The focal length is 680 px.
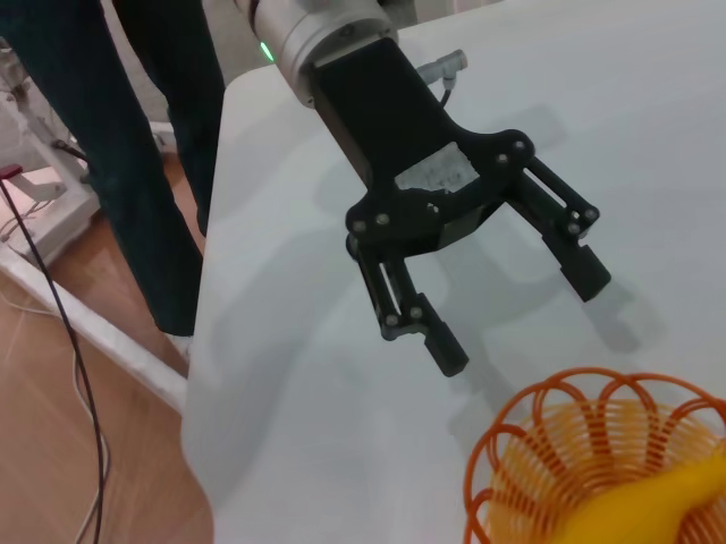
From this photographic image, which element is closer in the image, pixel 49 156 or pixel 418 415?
pixel 418 415

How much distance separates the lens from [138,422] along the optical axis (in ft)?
3.889

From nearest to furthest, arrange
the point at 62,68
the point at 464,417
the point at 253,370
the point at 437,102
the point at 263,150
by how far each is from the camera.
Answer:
the point at 437,102 < the point at 464,417 < the point at 253,370 < the point at 263,150 < the point at 62,68

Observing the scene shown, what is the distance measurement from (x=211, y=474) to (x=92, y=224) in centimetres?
139.9

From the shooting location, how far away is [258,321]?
1.387 ft

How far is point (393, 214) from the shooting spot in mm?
266

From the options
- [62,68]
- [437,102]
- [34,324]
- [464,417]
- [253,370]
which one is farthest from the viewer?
[34,324]

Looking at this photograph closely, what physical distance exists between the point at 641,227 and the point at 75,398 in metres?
1.145

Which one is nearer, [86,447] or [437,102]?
[437,102]

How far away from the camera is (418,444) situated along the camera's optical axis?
0.338 m

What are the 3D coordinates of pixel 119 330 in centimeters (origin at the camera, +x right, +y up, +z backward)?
(-45.8, -10.5, -126.8)

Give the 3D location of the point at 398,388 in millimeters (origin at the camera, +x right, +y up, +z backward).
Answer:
(15, -61, -364)

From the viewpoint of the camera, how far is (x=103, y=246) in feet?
5.084

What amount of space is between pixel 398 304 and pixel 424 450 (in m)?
0.103

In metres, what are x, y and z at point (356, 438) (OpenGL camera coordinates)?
(-0.007, -0.084, -0.349)

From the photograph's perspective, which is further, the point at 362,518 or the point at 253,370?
the point at 253,370

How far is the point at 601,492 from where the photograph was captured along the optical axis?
0.948ft

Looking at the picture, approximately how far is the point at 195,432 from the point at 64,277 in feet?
4.178

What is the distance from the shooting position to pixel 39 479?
1168mm

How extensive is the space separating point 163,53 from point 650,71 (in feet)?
2.806

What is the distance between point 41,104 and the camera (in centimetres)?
156.0

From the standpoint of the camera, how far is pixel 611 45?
0.528m

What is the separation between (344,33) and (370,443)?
19.4cm
